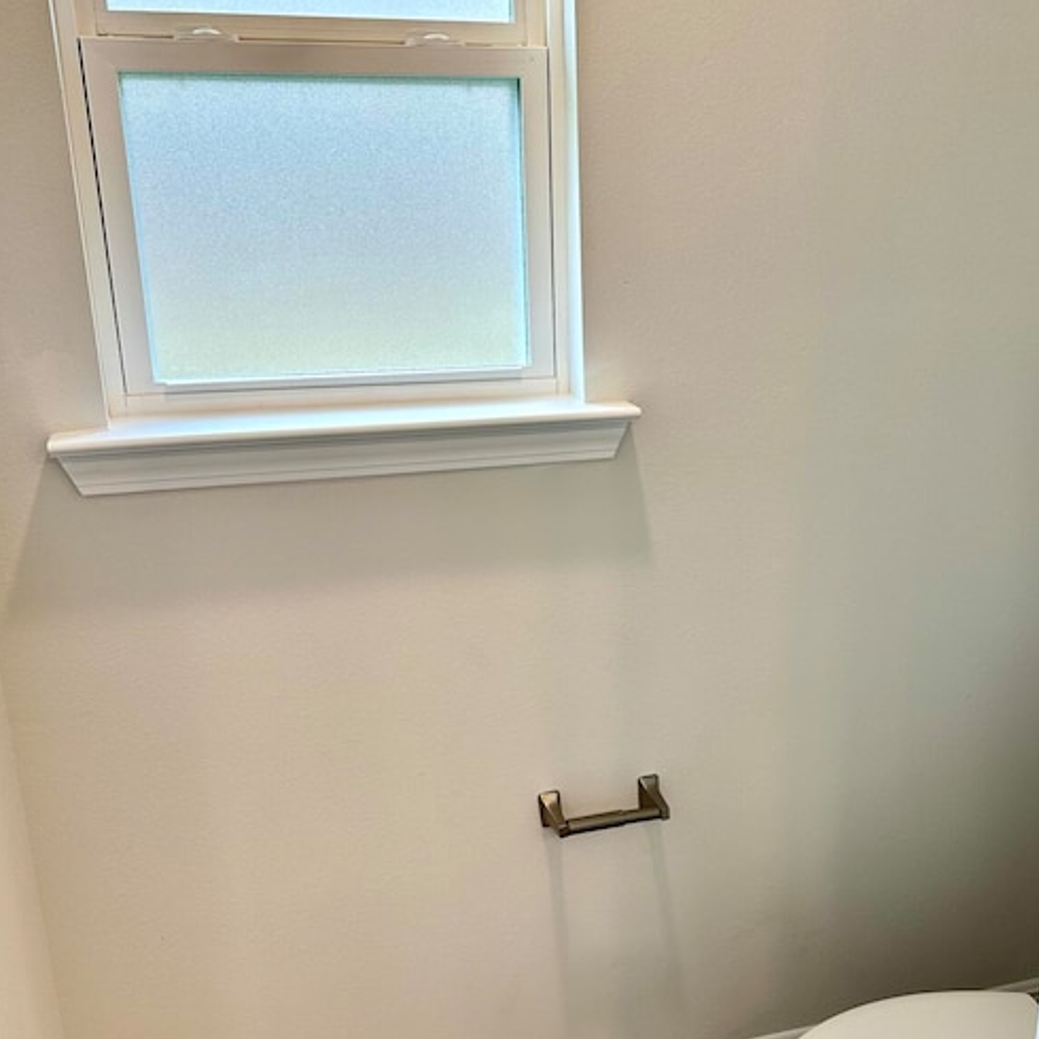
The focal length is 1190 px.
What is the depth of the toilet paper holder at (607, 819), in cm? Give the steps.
Edges: (538, 817), (665, 797)
Physical size ≈ 19.0 cm
Size in pixels = √((665 - 538)² + (817 - 797)²) = 129 px
Depth = focal length · physical size / size in pixels = 1190 · 19.0 / 129 = 175.3 cm
